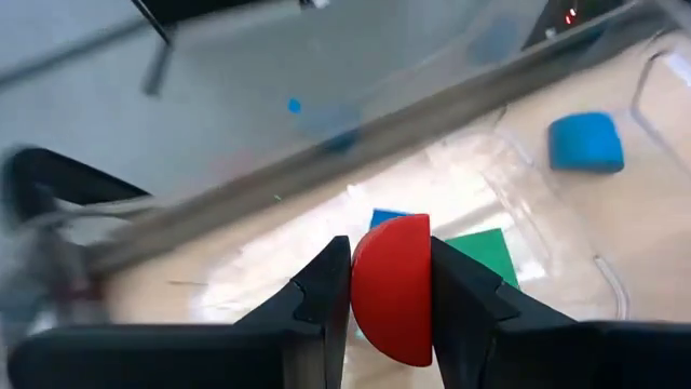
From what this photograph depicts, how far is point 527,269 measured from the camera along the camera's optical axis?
201 mm

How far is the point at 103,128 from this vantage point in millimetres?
1233

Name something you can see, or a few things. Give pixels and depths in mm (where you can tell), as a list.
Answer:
- green block (482, 254)
- red round-topped block (391, 286): 87 mm
- blue block (385, 215)

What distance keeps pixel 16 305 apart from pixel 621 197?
13.85 inches

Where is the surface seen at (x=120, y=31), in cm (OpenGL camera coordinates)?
(-88.0, 64.3, -133.6)

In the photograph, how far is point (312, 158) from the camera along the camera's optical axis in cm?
21.0

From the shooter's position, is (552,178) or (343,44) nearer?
(552,178)

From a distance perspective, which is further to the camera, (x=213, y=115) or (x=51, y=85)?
(x=51, y=85)

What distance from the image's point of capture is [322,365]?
0.06 m

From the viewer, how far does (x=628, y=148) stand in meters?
0.21

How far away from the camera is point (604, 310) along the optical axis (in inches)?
7.55

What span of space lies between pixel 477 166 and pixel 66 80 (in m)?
1.63

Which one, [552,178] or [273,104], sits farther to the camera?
[273,104]

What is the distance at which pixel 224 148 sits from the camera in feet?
3.83

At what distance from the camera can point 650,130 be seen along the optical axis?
0.21m

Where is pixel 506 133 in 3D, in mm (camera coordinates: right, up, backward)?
(101, 41, -222)

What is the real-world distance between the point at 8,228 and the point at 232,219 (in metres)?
0.12

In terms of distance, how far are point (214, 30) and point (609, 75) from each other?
53.83 inches
